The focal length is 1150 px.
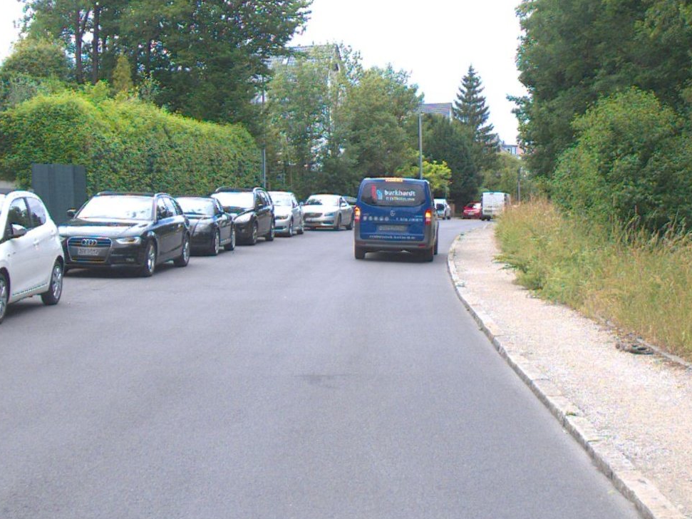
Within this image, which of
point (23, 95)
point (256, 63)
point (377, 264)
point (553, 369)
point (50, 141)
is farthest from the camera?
point (256, 63)

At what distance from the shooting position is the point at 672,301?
10.7 m

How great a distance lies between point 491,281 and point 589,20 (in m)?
20.6

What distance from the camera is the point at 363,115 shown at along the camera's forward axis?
78076 mm

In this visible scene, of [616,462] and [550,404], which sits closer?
[616,462]

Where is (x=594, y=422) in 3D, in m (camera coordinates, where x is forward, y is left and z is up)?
(7.46, -1.59, -1.00)

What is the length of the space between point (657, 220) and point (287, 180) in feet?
176

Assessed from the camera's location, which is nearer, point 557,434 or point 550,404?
point 557,434

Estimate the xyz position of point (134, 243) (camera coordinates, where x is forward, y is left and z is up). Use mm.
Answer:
(19855, 3647, 263)

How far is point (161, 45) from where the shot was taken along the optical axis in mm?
50108

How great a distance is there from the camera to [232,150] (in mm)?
44015

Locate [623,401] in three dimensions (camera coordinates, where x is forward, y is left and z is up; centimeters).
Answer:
(831, -198, -97)

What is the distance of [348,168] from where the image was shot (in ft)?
247

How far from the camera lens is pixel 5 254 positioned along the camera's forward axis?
13.0m

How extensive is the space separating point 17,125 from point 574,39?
63.7 feet

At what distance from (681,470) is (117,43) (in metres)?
45.6

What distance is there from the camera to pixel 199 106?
47.6 metres

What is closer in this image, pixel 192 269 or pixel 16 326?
pixel 16 326

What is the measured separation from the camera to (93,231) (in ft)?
64.7

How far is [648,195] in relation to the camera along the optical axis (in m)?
21.7

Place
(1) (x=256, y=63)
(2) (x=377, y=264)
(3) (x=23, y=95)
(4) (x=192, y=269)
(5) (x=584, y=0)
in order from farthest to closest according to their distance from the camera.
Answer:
(1) (x=256, y=63) > (5) (x=584, y=0) > (3) (x=23, y=95) > (2) (x=377, y=264) > (4) (x=192, y=269)

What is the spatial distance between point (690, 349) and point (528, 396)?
196cm

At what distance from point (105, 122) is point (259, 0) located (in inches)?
842
